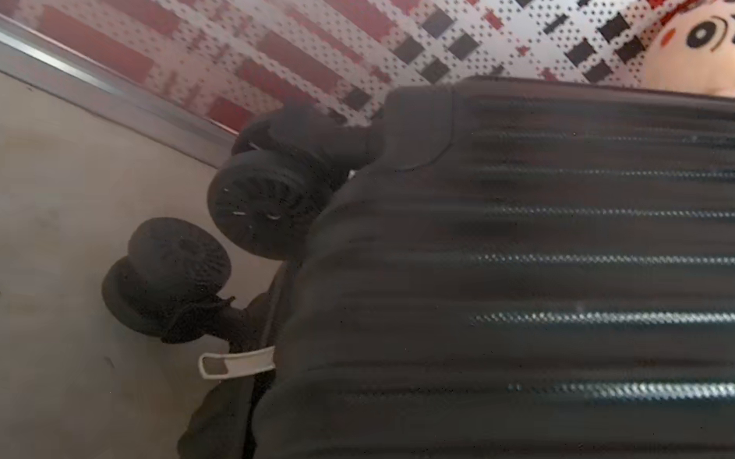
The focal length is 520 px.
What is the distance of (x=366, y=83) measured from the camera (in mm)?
452

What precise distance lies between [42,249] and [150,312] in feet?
0.206

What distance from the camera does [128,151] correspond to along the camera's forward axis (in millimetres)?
382

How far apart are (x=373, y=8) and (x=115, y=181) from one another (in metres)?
0.202

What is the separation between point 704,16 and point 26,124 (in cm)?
45.2

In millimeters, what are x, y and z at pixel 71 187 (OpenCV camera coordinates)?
(-162, -22, 347)

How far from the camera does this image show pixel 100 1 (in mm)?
403

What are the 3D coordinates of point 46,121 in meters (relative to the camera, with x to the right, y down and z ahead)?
(-0.180, -0.059, 0.359)

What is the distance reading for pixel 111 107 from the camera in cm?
39.2

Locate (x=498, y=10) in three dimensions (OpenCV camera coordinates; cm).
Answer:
(10.2, -15.7, 39.0)

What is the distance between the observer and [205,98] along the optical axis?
0.467 m

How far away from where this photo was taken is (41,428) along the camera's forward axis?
280 millimetres

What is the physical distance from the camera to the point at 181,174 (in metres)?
0.397

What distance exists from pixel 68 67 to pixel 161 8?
0.225 ft

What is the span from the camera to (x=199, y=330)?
31.9 cm

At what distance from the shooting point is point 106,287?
31.9cm
